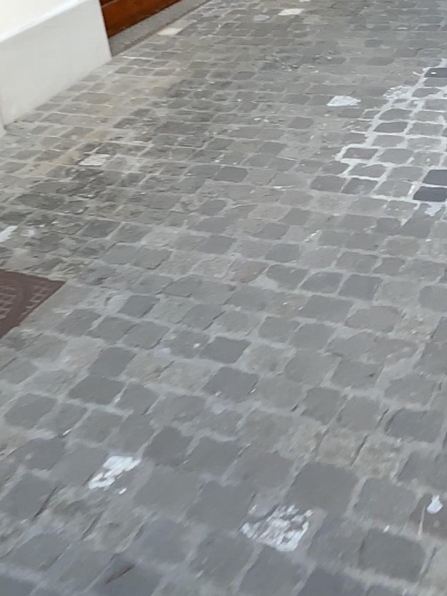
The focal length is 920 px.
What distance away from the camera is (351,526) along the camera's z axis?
1672 mm

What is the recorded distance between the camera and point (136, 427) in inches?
77.8

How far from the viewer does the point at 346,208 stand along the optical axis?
2.63 metres

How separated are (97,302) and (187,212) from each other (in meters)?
0.49

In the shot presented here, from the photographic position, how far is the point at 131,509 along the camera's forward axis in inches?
70.0

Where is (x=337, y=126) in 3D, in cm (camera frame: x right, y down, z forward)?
(40, -59, 314)

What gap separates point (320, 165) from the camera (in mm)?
2897

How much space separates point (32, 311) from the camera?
243 cm

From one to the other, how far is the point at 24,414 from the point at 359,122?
1655 mm

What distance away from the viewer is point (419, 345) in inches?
81.4

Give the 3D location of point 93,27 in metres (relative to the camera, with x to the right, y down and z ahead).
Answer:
(-0.59, -1.21, 4.01)

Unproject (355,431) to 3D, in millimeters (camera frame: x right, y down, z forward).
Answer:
(263, 265, 1872)

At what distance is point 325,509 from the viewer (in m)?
1.71

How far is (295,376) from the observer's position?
2044 mm

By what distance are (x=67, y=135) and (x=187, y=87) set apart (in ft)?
1.86
